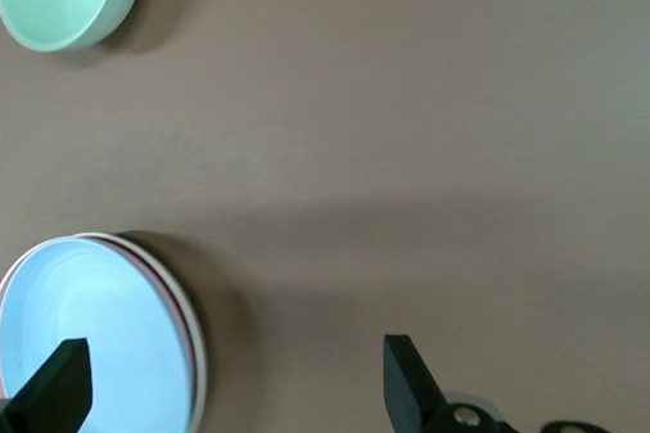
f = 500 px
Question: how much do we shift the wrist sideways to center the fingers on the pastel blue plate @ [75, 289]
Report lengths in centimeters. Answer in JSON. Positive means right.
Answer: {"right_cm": -14.4}

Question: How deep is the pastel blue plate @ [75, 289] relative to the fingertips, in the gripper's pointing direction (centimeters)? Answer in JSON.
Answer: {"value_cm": 22.8}

